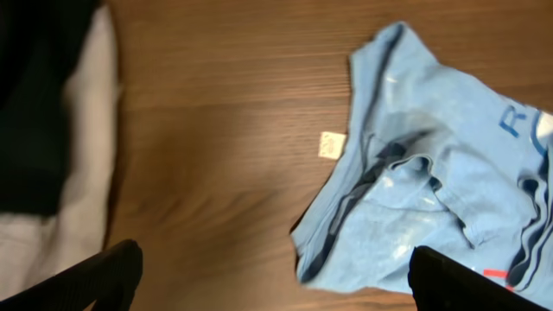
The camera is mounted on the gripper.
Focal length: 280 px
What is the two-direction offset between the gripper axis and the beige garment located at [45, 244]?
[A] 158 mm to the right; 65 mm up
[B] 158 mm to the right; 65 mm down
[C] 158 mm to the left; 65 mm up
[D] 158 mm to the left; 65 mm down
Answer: D
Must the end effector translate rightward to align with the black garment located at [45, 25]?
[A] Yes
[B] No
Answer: B
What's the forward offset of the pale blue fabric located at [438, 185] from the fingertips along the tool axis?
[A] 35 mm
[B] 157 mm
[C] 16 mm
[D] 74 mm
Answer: B
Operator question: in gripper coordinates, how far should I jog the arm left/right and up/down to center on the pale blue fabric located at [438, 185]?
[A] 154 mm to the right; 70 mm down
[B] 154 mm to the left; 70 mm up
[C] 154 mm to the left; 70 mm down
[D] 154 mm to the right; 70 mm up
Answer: A
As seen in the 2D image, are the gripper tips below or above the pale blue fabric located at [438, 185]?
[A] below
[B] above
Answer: A
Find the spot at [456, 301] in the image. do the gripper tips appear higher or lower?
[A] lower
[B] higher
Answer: B
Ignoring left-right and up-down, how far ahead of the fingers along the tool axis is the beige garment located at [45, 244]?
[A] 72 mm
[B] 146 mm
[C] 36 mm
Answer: A
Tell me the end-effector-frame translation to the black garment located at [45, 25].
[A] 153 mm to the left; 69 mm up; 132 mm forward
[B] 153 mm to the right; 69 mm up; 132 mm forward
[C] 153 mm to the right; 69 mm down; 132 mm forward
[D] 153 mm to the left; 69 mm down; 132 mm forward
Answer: A
